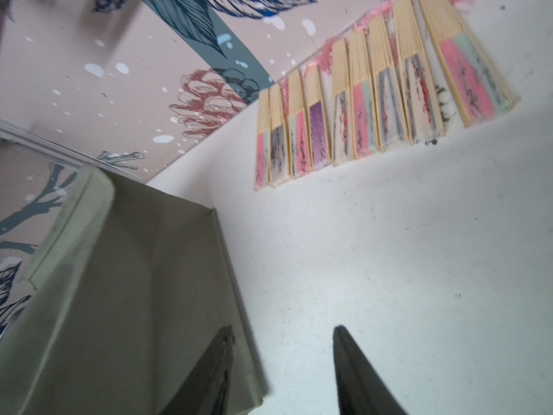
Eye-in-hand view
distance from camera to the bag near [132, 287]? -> 27.5 cm.
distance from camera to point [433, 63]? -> 24.9 cm.
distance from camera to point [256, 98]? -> 53.0 cm.
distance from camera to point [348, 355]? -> 7.6 cm.
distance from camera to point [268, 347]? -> 28.1 cm.
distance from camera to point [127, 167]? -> 78.1 cm.
